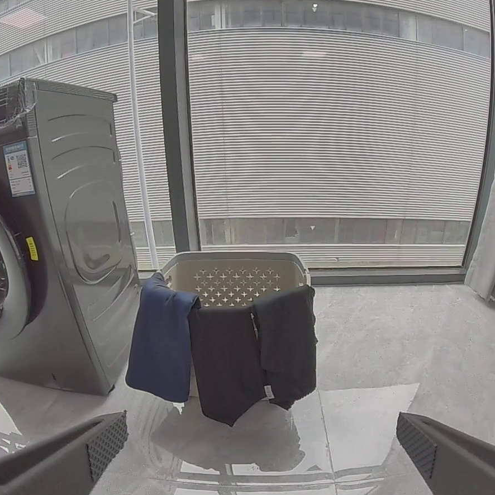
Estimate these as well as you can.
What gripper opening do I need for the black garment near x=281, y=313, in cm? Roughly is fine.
12 cm
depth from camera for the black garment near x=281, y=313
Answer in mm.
597 mm
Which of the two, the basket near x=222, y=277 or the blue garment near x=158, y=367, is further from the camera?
the basket
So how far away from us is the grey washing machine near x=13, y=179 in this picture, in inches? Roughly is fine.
19 in
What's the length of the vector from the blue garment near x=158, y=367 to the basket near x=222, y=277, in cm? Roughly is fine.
33 cm
